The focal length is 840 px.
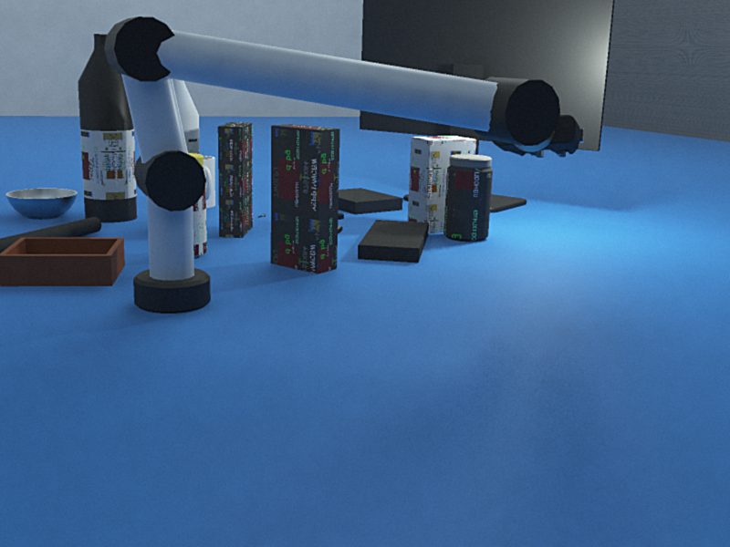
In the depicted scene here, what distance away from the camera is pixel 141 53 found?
869 mm

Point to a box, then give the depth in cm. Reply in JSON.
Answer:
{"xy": [305, 197], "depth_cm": 112.5}

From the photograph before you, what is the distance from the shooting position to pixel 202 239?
1.199 metres

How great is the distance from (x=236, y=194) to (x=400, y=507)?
2.813ft

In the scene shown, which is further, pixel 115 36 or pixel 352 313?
pixel 352 313

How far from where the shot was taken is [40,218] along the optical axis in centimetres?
143.9

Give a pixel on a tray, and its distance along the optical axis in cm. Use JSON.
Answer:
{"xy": [62, 264], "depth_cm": 103.4}

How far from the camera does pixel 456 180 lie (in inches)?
53.13

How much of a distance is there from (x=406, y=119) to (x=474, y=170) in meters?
0.502

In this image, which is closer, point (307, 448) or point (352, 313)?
point (307, 448)

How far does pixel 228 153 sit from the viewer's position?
51.76 inches

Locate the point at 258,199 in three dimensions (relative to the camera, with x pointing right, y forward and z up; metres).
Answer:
(-0.217, 1.718, 0.152)

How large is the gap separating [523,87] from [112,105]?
0.809 meters

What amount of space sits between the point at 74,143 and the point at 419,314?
1.977 metres

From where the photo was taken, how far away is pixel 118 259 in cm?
109.4

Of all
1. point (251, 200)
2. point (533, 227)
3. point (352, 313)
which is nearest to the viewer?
point (352, 313)

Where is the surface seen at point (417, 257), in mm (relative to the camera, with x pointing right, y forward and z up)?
(76, 1216, 23)

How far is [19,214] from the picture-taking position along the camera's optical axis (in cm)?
148.0

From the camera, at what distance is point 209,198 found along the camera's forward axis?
160.3 centimetres
